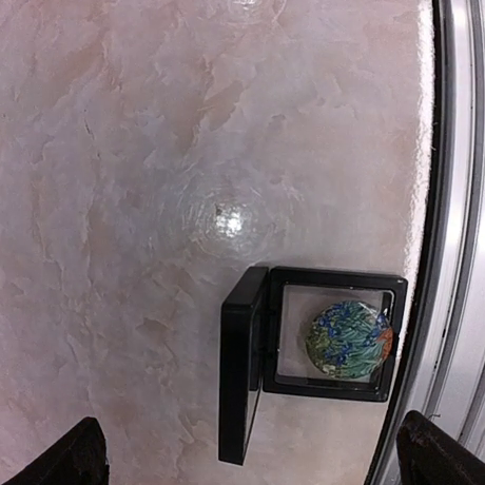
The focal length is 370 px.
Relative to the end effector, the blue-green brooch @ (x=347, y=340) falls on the right.
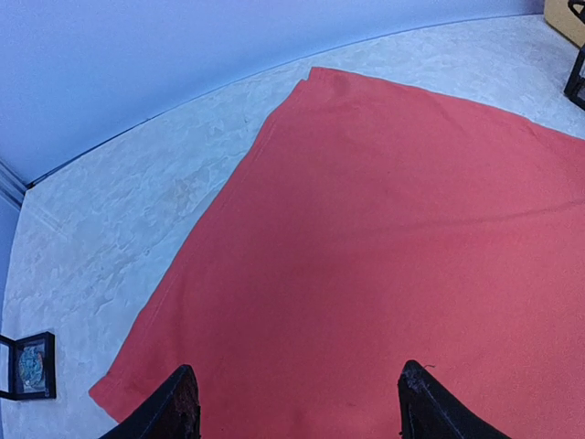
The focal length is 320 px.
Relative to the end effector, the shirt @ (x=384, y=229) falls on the right.
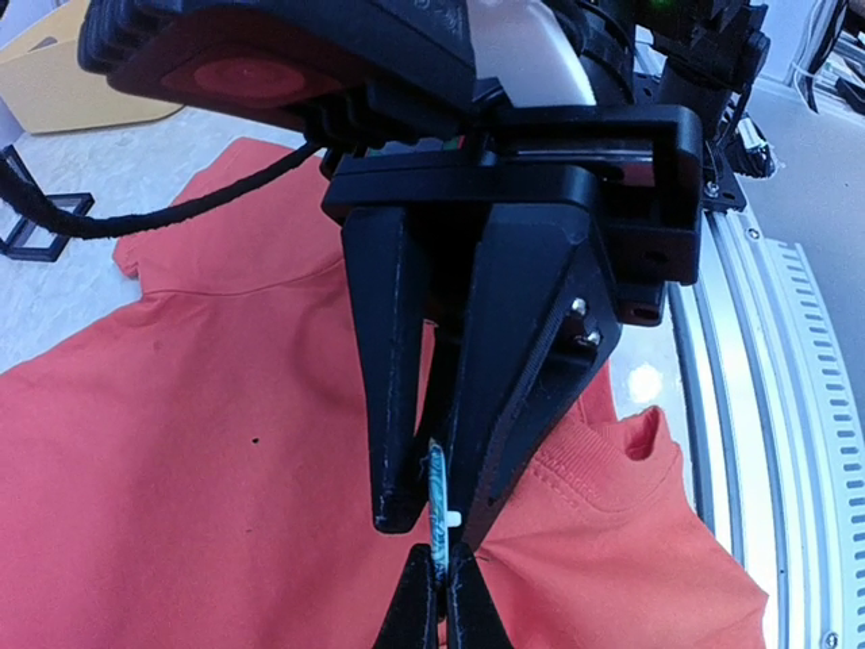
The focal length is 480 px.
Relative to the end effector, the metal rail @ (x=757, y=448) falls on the right.
